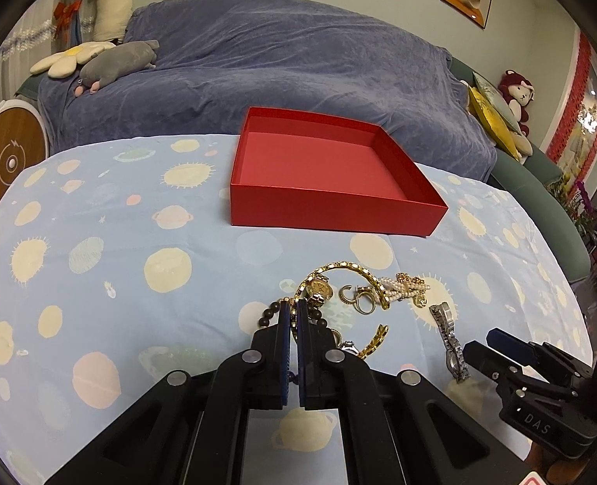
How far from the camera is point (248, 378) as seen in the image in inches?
2.70

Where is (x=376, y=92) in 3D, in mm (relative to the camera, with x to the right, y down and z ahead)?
(349, -669, 889)

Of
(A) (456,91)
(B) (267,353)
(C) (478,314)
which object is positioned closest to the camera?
(B) (267,353)

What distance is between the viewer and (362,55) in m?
0.95

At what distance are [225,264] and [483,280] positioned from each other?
1.034 ft

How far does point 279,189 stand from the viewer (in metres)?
0.21

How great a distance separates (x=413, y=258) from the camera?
9.82 inches

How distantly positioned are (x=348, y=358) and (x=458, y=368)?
0.17 meters

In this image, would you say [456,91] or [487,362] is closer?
[487,362]

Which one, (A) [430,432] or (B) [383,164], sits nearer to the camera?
(A) [430,432]

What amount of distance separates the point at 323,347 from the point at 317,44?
1303 mm

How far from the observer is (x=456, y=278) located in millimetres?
242

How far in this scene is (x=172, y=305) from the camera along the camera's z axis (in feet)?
0.54

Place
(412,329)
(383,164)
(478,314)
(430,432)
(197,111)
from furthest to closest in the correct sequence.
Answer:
1. (197,111)
2. (383,164)
3. (478,314)
4. (412,329)
5. (430,432)

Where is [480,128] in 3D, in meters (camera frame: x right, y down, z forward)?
(1.037, -0.658, 0.973)

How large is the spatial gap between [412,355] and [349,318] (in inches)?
2.58

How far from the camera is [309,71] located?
2.979 feet

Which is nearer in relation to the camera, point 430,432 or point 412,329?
point 430,432

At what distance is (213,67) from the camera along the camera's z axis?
84.0cm

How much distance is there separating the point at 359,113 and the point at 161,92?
72.0 centimetres

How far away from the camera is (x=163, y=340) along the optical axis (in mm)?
145

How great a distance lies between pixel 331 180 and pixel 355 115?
0.61 m

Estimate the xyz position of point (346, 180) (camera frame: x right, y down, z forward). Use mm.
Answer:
(67, -88, 329)
